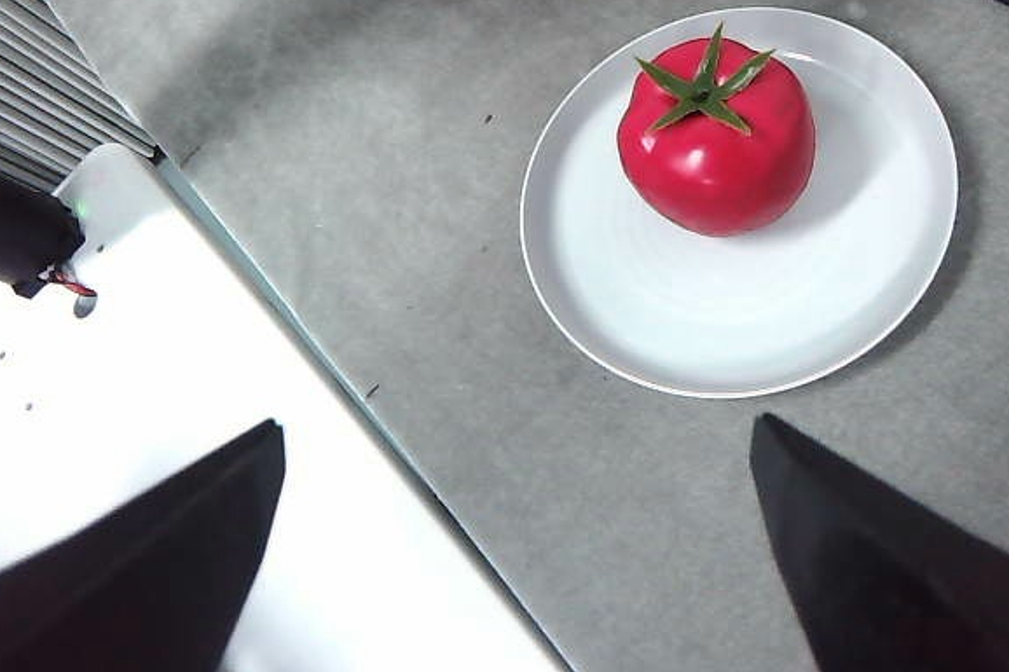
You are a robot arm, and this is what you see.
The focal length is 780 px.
- What is the depth value of the plate?
- Maybe 33.6 centimetres.
- Any idea how far the plate at (751, 315) is from the tomato at (716, 133)?
- Straight line: 8.4 centimetres.
- How far should the jaws open to grab the tomato?
- About 7.5 centimetres, judging by the image.
